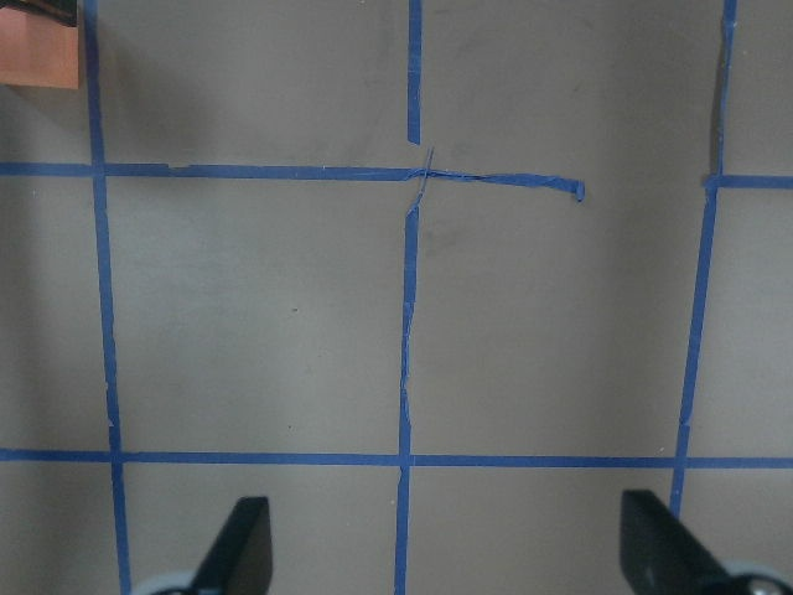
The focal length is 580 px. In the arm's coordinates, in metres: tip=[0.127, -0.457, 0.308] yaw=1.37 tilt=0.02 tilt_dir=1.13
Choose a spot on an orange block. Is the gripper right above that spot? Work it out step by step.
Orange block: pixel (40, 50)
Going straight down, the gripper lands at: (408, 328)
Gap right in the image ≈ -0.254 m
Gap up in the image ≈ 0.211 m
Image right, in the arm's axes = (cos(yaw), sin(yaw)) = (cos(1.37), sin(1.37)) = (0.199, 0.980)
Image up, in the arm's axes = (-sin(yaw), cos(yaw)) = (-0.980, 0.199)
Move = gap right · image right + gap up · image up = -0.254 · (0.199, 0.980) + 0.211 · (-0.980, 0.199) = (-0.257, -0.207) m
New position = tip + move = (0.127, -0.457) + (-0.257, -0.207) = (-0.130, -0.664) m
Length of the move = √((-0.257)² + (-0.207)²) = 0.330 m
Lined up (within 0.02 m)? 0.330 ≥ 0.02, so no
